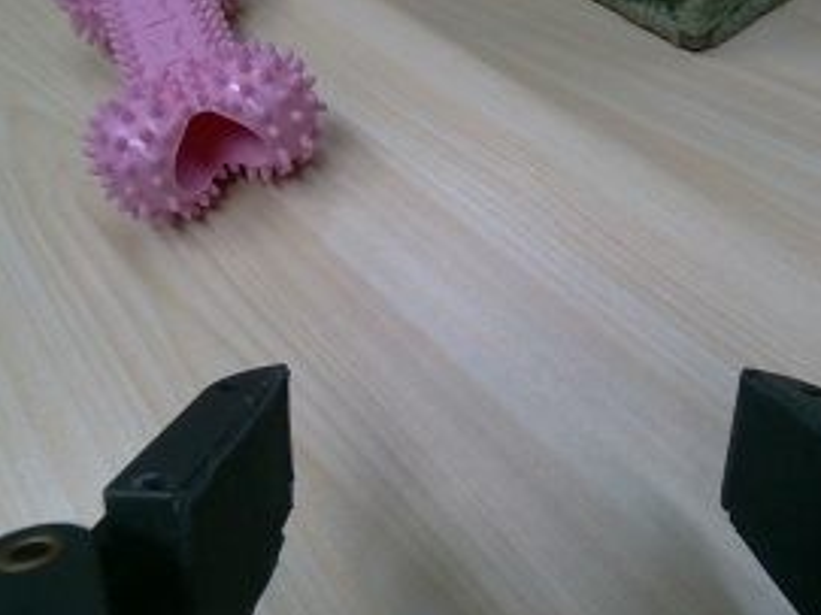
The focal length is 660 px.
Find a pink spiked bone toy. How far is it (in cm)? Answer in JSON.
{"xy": [216, 110], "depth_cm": 15.6}
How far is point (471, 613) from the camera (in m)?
0.12
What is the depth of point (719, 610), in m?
0.11
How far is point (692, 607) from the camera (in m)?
0.11
